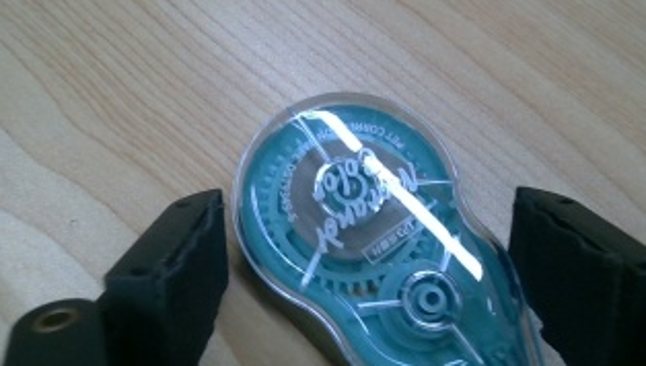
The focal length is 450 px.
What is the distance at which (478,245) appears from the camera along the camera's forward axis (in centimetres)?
8.6

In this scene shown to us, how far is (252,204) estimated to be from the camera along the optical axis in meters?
0.10

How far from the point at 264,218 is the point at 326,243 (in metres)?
0.01

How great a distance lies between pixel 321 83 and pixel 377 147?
34 mm

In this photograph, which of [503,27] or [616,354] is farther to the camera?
[503,27]

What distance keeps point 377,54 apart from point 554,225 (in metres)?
0.07

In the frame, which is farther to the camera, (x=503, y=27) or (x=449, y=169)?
(x=503, y=27)

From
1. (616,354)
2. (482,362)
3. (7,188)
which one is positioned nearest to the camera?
(616,354)

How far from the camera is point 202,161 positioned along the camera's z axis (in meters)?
0.12

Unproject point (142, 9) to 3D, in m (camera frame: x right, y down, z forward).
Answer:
(-0.053, -0.052, 0.133)

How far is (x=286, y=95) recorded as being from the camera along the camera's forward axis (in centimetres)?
12.3

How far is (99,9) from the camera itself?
13.3 cm

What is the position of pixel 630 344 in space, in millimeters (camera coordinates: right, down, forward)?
(44, 23, 63)

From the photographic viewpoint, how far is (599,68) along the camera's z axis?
127 mm

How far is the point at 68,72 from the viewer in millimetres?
125

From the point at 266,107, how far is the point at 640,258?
0.297 feet

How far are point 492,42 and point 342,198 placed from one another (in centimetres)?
7.2

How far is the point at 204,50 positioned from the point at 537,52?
3.80 inches

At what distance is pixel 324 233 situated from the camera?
9.7cm

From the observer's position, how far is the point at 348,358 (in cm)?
9.4

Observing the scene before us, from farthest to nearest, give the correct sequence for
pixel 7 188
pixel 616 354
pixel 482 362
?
1. pixel 7 188
2. pixel 482 362
3. pixel 616 354

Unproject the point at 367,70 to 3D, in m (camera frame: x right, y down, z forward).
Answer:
(0.013, -0.032, 0.127)
